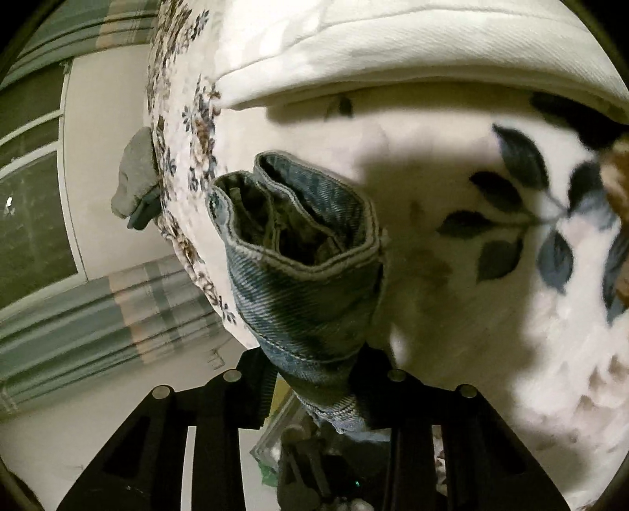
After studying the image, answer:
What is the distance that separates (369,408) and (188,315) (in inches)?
69.71

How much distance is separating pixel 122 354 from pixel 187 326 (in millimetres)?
578

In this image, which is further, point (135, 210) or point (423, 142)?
point (135, 210)

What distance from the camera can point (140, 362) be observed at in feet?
4.428

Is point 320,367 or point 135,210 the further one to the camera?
point 135,210

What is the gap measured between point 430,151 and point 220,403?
123mm

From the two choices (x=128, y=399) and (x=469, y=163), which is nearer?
(x=469, y=163)

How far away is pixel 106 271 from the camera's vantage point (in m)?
1.162

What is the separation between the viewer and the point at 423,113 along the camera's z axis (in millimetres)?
79

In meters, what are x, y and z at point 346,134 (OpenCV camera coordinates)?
(0.018, -0.069, 0.113)

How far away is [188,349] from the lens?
5.364ft

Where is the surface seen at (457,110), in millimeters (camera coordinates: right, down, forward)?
(57, -61, 68)

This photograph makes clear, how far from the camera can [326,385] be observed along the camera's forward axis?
84 mm

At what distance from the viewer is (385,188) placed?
0.107 metres

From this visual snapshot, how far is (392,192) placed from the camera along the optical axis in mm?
105

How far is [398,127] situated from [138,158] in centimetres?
92.8

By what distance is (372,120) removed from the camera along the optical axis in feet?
0.322
